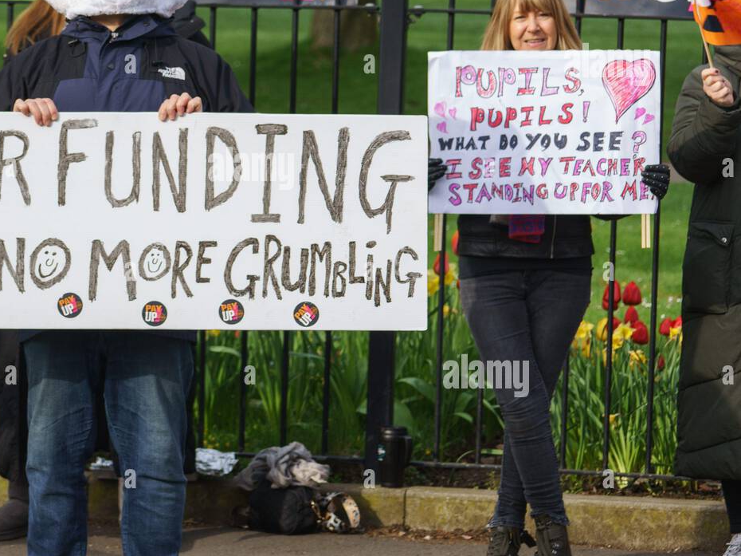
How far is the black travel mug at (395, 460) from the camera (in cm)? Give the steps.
Edges: (395, 426), (395, 487)
Physical size ~ 20.7 cm
Apparent size = 487 - 426 = 61 px
Focal length ~ 3510 px
Depth = focal length * physical size / apparent size = 3510 * 20.7 / 61 = 1191.1 cm
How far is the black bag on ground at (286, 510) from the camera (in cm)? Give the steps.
Edges: (248, 515), (317, 515)
Physical size ~ 22.8 cm
Apparent size = 317 - 248 = 69 px
Depth = focal length * physical size / apparent size = 3510 * 22.8 / 69 = 1159.8 cm
